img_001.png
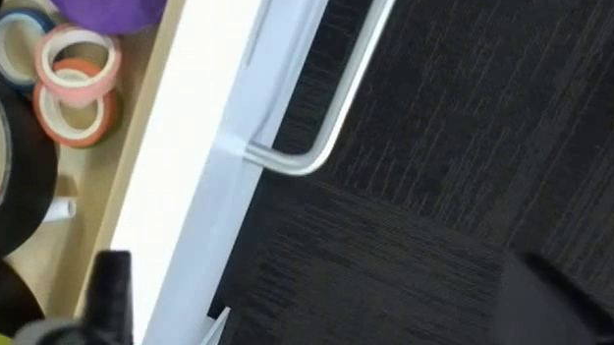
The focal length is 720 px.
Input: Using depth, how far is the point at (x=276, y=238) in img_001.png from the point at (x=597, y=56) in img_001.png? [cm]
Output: About 48.1 centimeters
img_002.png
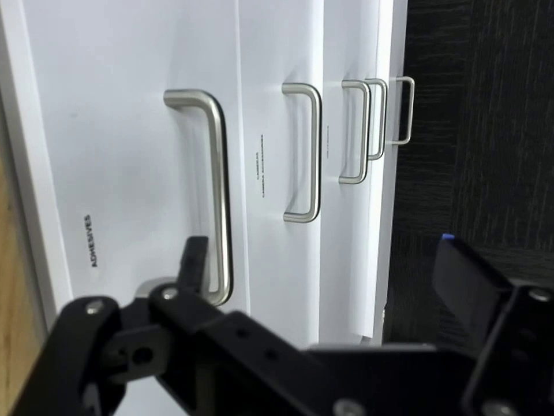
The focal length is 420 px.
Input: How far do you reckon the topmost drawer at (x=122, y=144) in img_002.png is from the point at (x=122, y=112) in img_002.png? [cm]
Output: About 1.3 centimeters
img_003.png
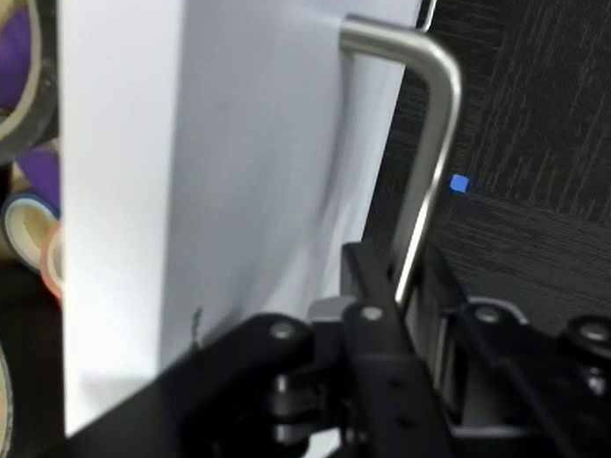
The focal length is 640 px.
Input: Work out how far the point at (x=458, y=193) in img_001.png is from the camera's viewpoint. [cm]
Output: About 103.6 centimeters
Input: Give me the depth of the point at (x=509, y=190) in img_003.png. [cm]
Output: About 91.8 centimeters
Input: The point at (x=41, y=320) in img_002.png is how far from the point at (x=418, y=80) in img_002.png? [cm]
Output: About 85.5 centimeters
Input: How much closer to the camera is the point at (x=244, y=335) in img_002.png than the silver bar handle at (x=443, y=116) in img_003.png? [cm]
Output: 4.6 centimeters
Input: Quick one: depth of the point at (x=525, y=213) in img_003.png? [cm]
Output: About 92.4 centimeters
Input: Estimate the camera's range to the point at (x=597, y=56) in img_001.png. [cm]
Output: About 96.9 centimeters
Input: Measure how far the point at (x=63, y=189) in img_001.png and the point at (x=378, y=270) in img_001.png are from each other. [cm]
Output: About 80.0 centimeters
